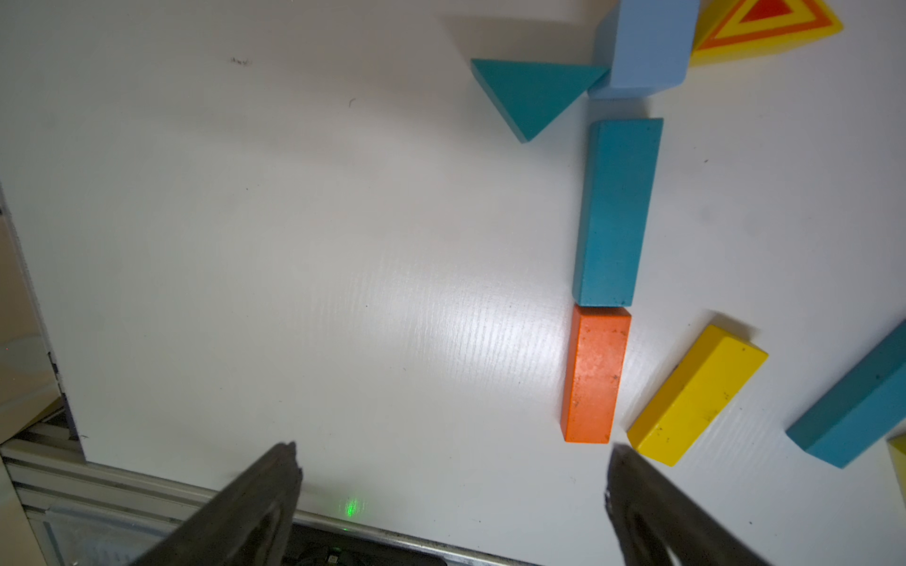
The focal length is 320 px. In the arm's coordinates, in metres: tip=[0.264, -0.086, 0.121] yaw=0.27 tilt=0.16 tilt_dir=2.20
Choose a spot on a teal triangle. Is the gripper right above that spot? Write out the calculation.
Teal triangle: pixel (530, 93)
Going straight down, the gripper lands at: (463, 307)
Offset right in the image ≈ 0.030 m
Offset up in the image ≈ 0.107 m
Image right, in the arm's axes = (cos(yaw), sin(yaw)) = (cos(0.27), sin(0.27)) = (0.964, 0.267)
Image up, in the arm's axes = (-sin(yaw), cos(yaw)) = (-0.267, 0.964)
Move = offset right · image right + offset up · image up = 0.030 · (0.964, 0.267) + 0.107 · (-0.267, 0.964) = (0.000, 0.111) m
New position = tip + move = (0.264, -0.086) + (0.000, 0.111) = (0.264, 0.025) m
Length of the move = √(0.000² + 0.111²) = 0.111 m
Lined up (within 0.02 m)? 0.111 ≥ 0.02, so no
